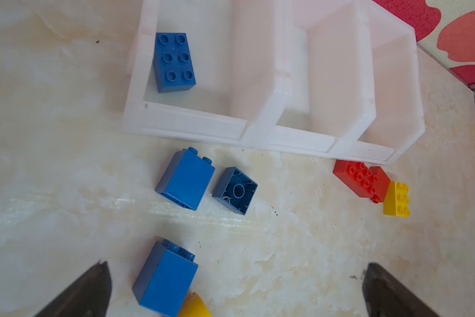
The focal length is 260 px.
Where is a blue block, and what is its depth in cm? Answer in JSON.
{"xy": [167, 273], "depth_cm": 19.8}
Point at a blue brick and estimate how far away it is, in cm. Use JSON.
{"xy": [185, 180], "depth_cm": 21.6}
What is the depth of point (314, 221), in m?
0.320
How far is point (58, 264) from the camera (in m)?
0.190
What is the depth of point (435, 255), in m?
0.445
